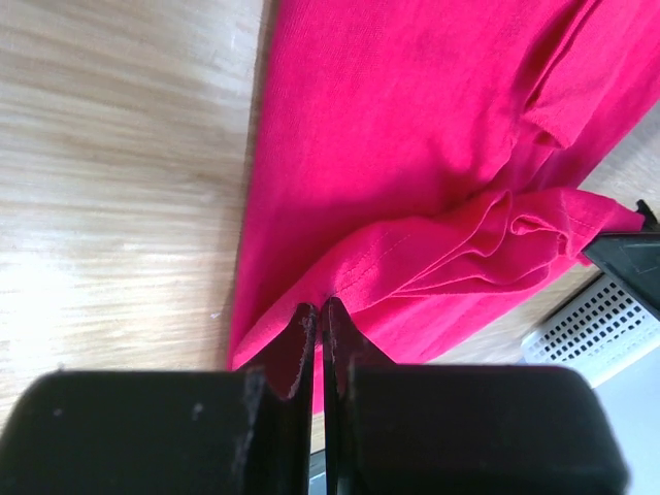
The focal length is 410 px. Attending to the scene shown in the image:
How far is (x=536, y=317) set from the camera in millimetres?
557

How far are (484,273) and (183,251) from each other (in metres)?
0.132

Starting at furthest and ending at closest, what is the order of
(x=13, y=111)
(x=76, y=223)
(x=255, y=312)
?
(x=255, y=312)
(x=76, y=223)
(x=13, y=111)

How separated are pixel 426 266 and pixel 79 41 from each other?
133mm

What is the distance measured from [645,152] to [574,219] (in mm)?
154

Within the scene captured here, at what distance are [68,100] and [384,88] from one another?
0.088m

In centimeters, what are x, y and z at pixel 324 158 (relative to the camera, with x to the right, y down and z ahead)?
(-0.2, -3.1, 13.9)

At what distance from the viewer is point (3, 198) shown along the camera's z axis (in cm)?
10.3

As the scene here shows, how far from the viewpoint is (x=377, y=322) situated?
7.91 inches

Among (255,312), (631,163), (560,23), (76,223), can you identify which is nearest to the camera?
(76,223)

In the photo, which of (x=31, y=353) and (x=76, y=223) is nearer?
(x=76, y=223)

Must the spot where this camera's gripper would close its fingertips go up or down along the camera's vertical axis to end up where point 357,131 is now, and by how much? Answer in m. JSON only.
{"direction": "up", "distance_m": 0.058}

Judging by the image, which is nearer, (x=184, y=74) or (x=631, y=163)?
(x=184, y=74)

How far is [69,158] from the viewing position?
0.103 metres

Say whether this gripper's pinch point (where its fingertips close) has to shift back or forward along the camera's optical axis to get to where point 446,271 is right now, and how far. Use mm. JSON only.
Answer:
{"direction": "forward", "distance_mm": 34}

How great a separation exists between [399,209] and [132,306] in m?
0.115

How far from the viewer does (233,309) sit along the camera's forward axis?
17.8 cm

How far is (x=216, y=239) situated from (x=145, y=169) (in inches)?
1.60

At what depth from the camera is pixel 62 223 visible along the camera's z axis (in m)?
0.115

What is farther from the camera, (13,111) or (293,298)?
(293,298)

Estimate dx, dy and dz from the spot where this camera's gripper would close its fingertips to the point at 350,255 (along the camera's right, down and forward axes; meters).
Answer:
(0.011, -0.016, 0.009)

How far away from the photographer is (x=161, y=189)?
0.123 m

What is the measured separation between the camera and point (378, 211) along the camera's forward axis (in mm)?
171

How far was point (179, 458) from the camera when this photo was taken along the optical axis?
0.029 meters

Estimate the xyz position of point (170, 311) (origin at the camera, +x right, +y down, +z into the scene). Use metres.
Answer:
(-0.067, 0.026, 0.168)

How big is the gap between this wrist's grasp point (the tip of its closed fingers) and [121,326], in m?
0.082

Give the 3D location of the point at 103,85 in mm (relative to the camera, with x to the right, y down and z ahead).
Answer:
(-54, -39, 95)
